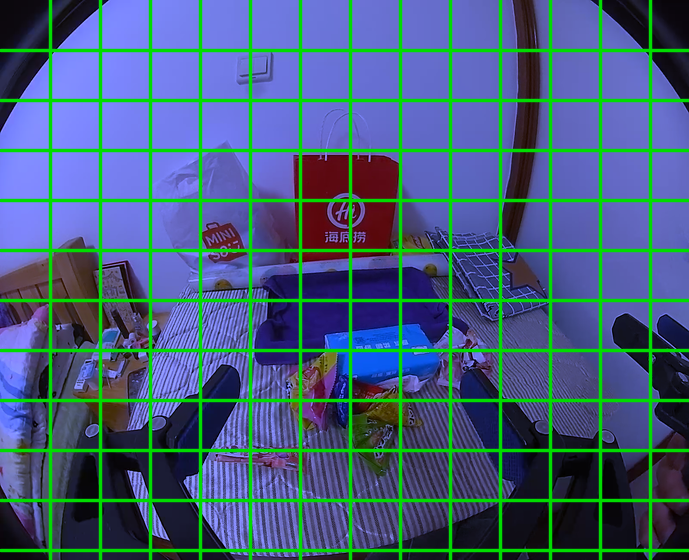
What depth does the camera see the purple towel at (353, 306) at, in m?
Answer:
0.541 m
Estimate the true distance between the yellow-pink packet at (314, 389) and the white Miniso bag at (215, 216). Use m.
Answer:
0.399 m
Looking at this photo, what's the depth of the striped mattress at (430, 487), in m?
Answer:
0.251 m
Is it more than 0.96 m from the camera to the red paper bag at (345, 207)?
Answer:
no
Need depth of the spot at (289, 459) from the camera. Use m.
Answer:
0.263 m
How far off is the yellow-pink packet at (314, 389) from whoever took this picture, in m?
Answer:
0.302 m
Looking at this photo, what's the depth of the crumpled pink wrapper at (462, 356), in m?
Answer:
0.374 m
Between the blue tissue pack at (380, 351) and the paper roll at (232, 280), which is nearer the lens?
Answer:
the blue tissue pack
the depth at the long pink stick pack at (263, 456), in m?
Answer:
0.254 m
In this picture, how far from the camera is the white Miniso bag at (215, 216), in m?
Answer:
0.475 m
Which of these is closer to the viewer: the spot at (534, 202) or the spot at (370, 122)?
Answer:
the spot at (370, 122)
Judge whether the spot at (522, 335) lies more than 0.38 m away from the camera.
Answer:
yes
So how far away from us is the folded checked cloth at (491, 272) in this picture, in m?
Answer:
0.626 m
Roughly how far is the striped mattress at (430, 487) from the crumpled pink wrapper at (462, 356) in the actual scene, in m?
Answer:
0.202 m
